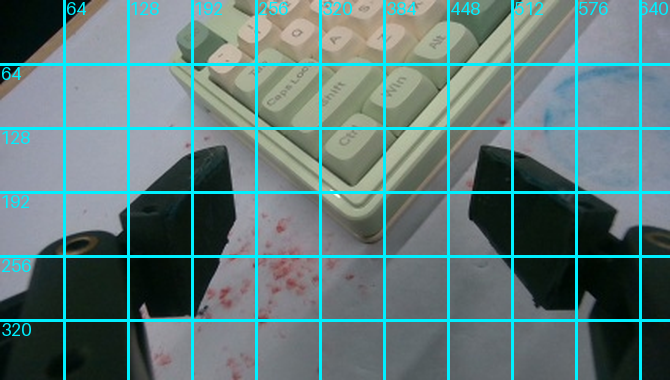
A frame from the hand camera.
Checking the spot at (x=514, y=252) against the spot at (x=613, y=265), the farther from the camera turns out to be the spot at (x=514, y=252).
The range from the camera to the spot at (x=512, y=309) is 14.2 cm.
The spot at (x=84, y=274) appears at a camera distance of 6.2 cm.
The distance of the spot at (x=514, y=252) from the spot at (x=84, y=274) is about 10.0 cm.
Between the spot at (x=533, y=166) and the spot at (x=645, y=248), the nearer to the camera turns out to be the spot at (x=645, y=248).
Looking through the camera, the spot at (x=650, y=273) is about 6.1 cm away.
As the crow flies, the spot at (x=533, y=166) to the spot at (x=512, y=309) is 7.7 cm.
